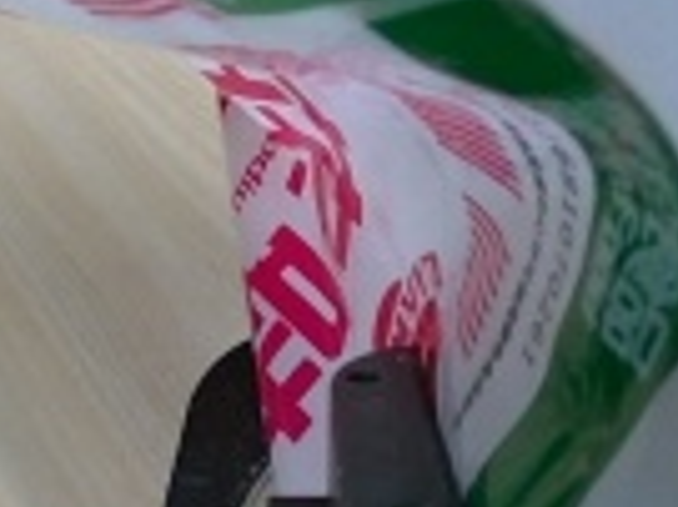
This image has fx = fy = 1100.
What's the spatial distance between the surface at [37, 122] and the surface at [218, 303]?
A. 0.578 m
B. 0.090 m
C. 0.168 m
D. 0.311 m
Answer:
B
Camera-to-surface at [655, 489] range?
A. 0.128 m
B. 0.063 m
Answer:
B
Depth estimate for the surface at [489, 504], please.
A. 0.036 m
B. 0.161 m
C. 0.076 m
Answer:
C
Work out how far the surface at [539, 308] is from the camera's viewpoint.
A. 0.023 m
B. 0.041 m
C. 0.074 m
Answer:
C
